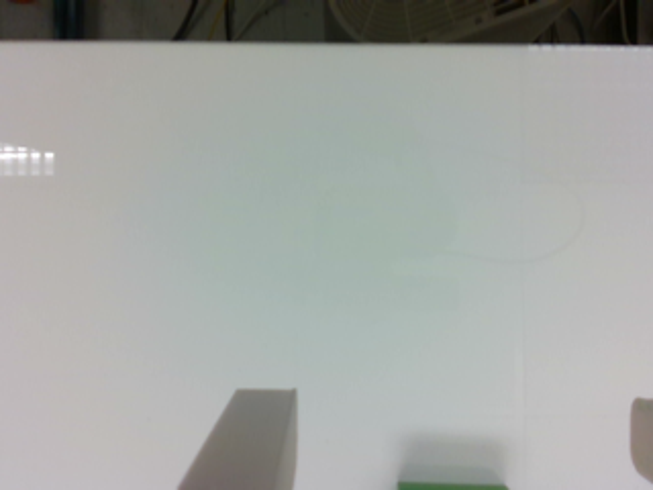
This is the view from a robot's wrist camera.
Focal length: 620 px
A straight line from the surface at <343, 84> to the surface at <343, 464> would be 0.210 metres long.
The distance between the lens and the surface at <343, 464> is 0.347 metres.
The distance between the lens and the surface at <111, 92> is 0.351 metres.
